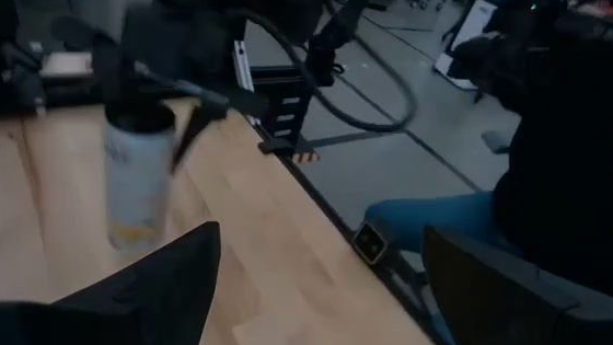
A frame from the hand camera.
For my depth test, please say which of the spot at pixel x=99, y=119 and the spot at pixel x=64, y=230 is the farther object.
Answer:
The spot at pixel x=99, y=119.
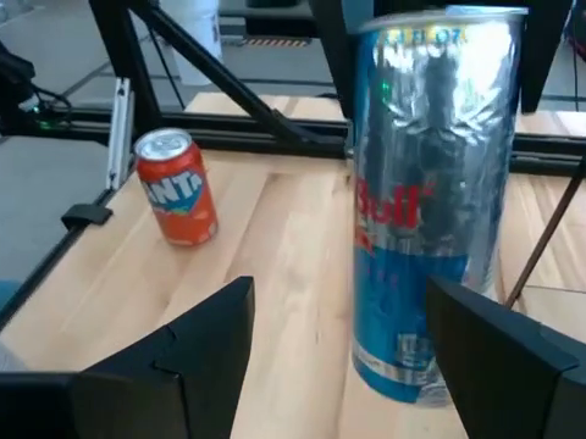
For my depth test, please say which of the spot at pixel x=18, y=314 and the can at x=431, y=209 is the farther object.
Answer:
The spot at pixel x=18, y=314.
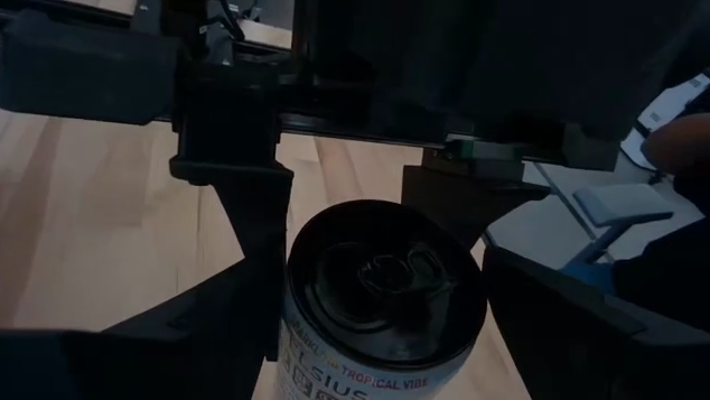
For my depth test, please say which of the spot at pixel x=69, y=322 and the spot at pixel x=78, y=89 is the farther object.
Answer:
The spot at pixel x=69, y=322.
